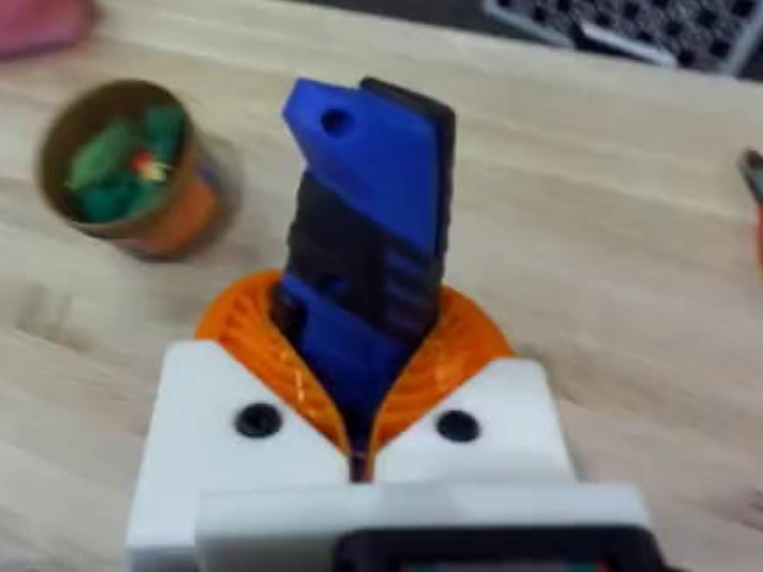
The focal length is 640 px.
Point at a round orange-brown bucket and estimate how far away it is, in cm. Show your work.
Location: (153, 232)
Edges: (47, 130), (218, 198)
Apparent size = √((218 − 47)² + (198 − 130)²) = 184 px
True size ≈ 15.3 cm
Distance = focal length × true size ÷ apparent size = 640 × 15.3 ÷ 184 = 53.2 cm
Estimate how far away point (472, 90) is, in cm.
60.8
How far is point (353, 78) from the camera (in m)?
0.63
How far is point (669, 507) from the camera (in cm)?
45.7
